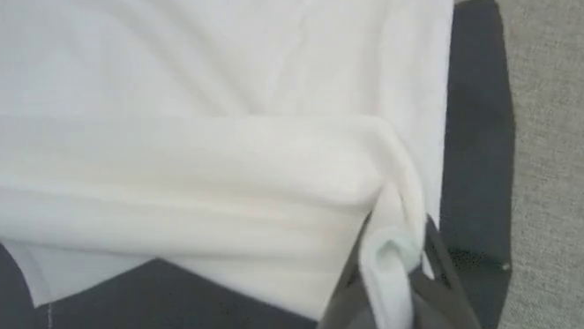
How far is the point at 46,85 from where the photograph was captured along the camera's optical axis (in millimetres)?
185

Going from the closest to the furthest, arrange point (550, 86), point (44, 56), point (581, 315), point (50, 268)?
point (581, 315)
point (550, 86)
point (50, 268)
point (44, 56)

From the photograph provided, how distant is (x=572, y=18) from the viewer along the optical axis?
0.503 ft

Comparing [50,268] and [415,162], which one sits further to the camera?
[50,268]

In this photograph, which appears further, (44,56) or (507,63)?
(44,56)

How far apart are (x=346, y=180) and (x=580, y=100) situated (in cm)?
9.4

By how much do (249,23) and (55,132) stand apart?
3.18 inches

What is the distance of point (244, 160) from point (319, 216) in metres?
0.03

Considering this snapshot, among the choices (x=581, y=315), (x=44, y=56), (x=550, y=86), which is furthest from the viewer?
(x=44, y=56)

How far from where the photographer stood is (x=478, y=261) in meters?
0.13

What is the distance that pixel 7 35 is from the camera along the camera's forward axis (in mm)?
197

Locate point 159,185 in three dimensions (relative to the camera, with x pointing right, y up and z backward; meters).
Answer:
(-0.044, -0.007, -0.160)

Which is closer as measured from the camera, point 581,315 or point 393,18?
point 581,315

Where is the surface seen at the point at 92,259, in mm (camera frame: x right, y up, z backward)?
(-69, -34, -167)

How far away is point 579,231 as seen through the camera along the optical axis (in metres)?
0.13

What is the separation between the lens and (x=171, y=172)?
0.518ft

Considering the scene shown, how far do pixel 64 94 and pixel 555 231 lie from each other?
0.19m

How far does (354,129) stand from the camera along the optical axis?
5.46 inches

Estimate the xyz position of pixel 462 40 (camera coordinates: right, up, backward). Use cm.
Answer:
(6.4, 4.7, -15.6)

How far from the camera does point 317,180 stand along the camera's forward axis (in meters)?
0.14

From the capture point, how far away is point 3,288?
171 millimetres

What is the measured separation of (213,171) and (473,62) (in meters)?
0.10
